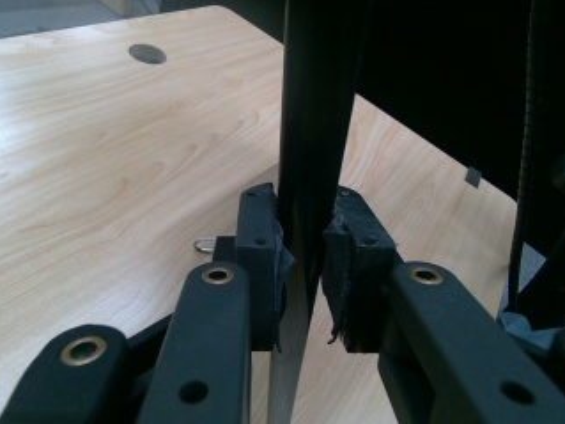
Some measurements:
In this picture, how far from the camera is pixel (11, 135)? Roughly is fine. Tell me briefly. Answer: 33 cm or so.
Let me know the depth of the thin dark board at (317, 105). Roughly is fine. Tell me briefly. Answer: Looks like 8 cm.
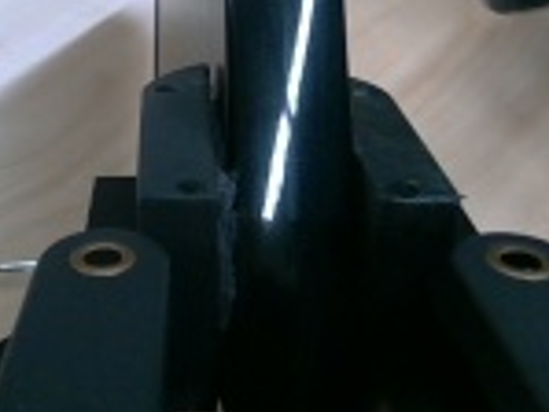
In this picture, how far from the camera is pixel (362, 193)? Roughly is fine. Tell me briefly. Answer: 9 cm or so.
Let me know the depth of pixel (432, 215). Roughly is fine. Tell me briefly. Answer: Looks like 8 cm.
